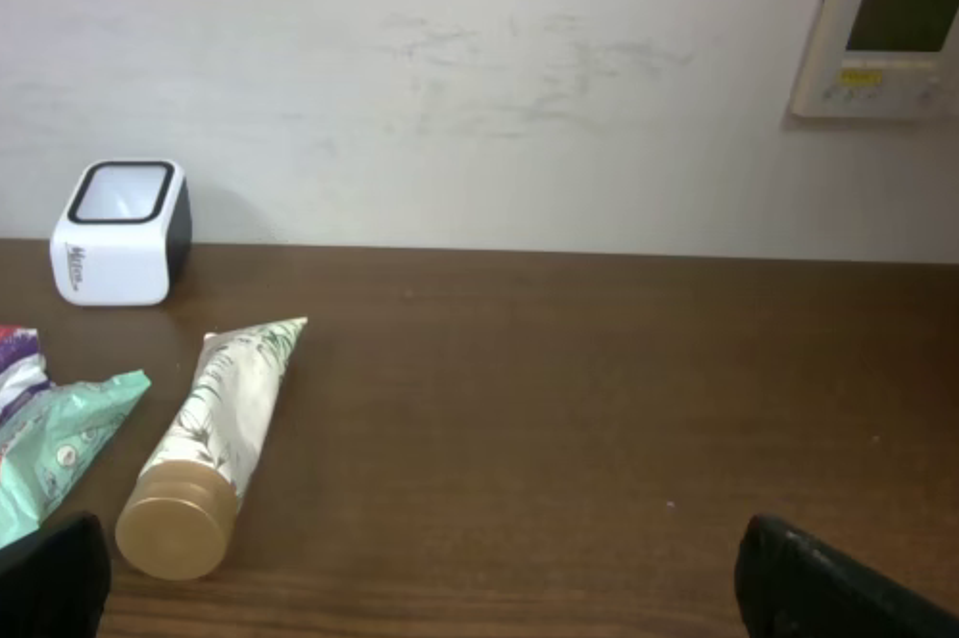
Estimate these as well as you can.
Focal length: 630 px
(1) If this image were shown on a transparent display and viewed from its front, is the tube to the left or right of the mint-green packet at x=4, y=494?
1. left 2. right
Solution: 2
(2) Which direction in the camera image, right or left, would you advise sending the gripper so it ends up nearer the tube?
1. right 2. left
Solution: 2
